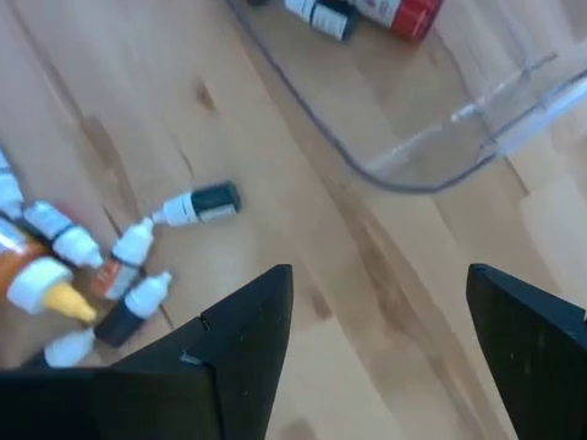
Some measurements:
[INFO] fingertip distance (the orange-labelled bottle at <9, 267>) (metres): 0.208
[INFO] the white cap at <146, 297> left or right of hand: left
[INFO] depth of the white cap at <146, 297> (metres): 0.222
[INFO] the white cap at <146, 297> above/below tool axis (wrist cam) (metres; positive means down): 0.063
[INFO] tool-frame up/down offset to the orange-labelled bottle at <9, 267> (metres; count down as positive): 0.038
